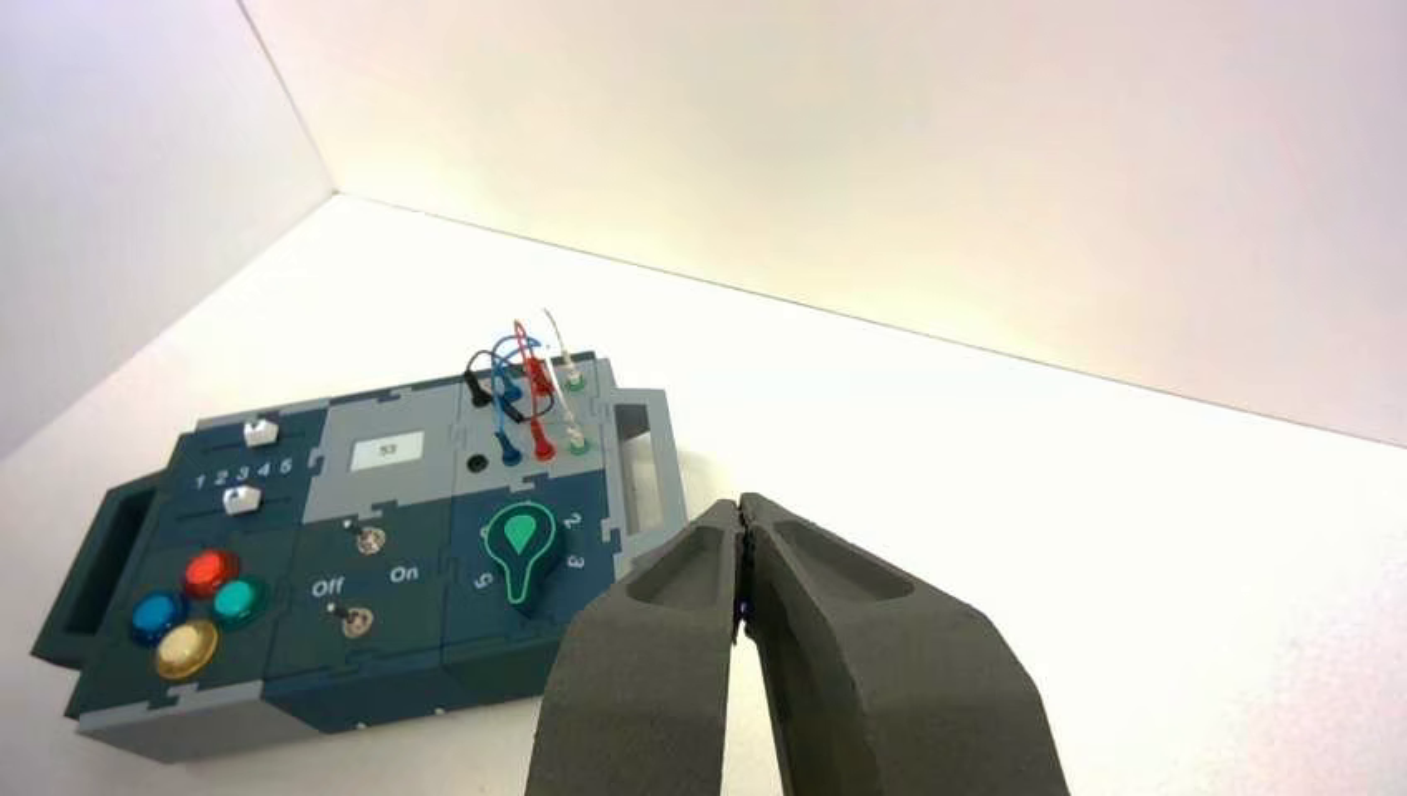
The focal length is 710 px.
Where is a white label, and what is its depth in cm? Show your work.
Pixel: (397, 448)
Endpoints: (352, 457), (422, 444)
Span in pixels = √((422 - 352)² + (457 - 444)²) = 71 px
Actual span ≈ 4.9 cm
Depth = focal length × actual span / span in pixels = 710 × 4.9 / 71 = 49.0 cm
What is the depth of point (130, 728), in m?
0.386
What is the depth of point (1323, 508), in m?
0.476
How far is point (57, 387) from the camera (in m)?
0.649
